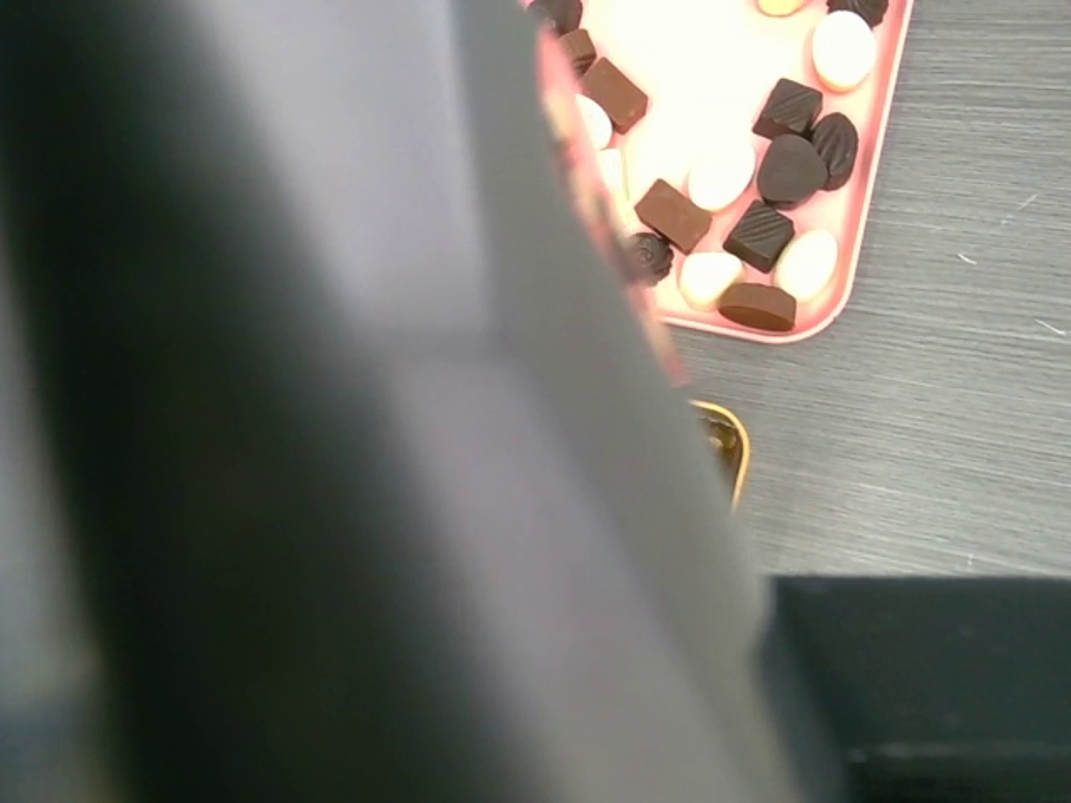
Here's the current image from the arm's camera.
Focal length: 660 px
How much is the width of the dark brown chocolate at (663,209) in inches?

0.8 inches

Tell me the distance between the camera and the dark brown chocolate at (663,209). I need it in inches.

12.9 inches

What's your best estimate of how long the dark brown chocolate at (663,209) is in inches?

1.4 inches

Tell me the distance between the camera and the pink tray at (681,49). I need it in inches.

13.8 inches

